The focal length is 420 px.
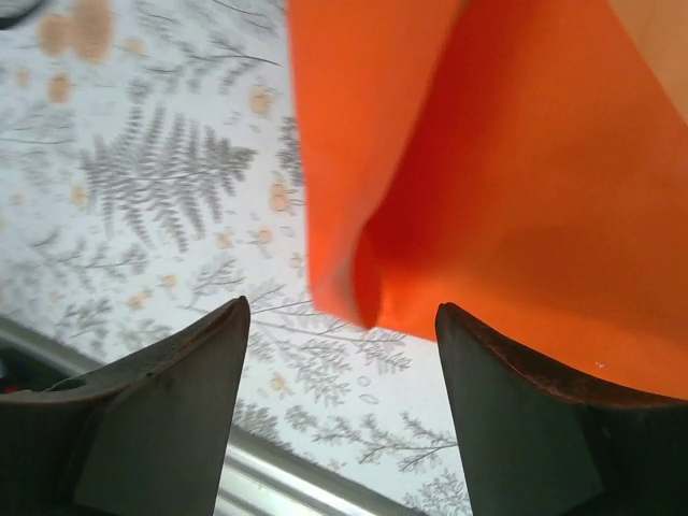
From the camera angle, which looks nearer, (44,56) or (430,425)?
(430,425)

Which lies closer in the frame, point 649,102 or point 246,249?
point 649,102

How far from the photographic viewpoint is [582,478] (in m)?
0.061

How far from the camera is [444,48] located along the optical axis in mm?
193

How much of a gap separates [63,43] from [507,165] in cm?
32.8

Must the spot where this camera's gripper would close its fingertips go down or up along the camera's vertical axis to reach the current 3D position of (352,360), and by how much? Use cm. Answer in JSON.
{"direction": "down", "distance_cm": 4.3}

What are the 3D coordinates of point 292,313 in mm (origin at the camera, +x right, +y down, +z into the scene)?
(-33, 36, 264)

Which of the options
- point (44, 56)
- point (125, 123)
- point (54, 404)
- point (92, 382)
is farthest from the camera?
point (44, 56)

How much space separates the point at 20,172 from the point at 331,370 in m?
0.314

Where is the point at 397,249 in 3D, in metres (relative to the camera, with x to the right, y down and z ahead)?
(0.027, -0.003, 0.222)

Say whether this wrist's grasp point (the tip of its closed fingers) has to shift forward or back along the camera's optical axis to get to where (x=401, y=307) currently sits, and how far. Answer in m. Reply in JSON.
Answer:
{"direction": "forward", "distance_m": 0.080}

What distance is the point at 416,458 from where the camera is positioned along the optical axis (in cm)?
24.5

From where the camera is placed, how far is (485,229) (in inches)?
7.98

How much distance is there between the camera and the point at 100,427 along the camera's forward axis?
0.060 meters

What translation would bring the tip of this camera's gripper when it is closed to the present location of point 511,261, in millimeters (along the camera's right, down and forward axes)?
(80, -16, 52)

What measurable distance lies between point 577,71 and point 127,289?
0.320 meters

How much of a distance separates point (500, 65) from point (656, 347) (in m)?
0.142

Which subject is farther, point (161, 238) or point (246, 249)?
point (161, 238)

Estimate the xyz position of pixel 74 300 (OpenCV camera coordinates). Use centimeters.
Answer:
(-22.6, 3.7, 34.9)

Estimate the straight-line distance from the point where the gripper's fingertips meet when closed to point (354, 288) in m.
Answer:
0.073

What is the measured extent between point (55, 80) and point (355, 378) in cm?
31.6

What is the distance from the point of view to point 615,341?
0.190 metres

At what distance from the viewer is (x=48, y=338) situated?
1.216 ft

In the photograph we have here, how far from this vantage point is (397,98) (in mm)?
205

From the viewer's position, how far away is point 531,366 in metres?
0.088

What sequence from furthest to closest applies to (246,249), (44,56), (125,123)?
(44,56) > (125,123) > (246,249)
